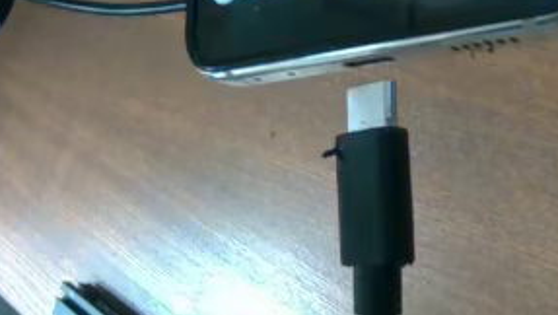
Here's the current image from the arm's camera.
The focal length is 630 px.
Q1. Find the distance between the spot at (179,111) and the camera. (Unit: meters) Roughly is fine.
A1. 0.50m.

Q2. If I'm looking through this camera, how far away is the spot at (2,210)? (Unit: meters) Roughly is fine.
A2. 0.64m.

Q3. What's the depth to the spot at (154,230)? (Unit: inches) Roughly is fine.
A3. 19in.

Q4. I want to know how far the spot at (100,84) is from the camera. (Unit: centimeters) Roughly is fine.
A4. 58cm.

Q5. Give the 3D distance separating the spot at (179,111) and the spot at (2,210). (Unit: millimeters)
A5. 241mm.

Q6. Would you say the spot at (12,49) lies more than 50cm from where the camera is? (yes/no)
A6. Yes.

